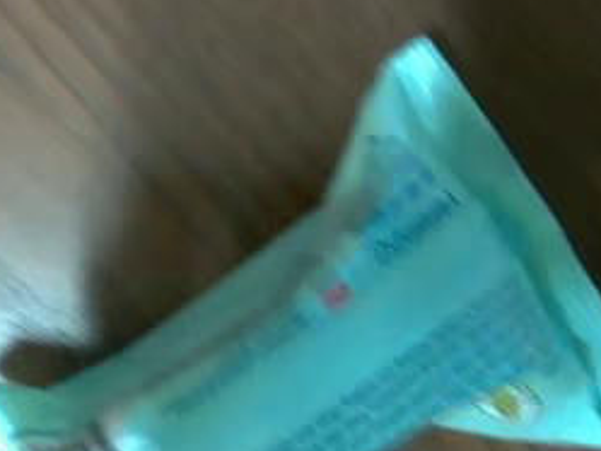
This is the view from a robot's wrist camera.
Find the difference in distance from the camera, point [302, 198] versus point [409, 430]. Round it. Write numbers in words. Four centimetres.
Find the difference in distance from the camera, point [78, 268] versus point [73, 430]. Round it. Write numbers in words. Three centimetres.
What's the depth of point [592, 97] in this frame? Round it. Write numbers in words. Eighteen centimetres.
